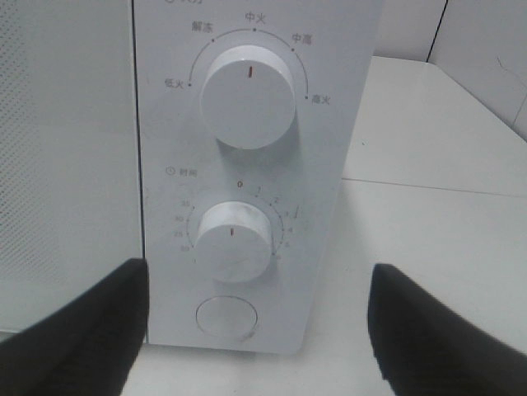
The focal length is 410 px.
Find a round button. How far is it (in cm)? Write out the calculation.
Position in the image: (226, 315)
Opposite edges: (198, 308), (254, 325)
Size in the image = √((254 - 198)² + (325 - 308)²) = 59 px
True size ≈ 3.6 cm
Depth = focal length × true size / size in the image = 410 × 3.6 / 59 = 25.0 cm
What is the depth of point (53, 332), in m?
0.08
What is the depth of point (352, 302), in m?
0.32
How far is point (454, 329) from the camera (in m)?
0.08
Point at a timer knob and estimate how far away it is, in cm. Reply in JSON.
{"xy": [235, 239], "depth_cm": 19.1}
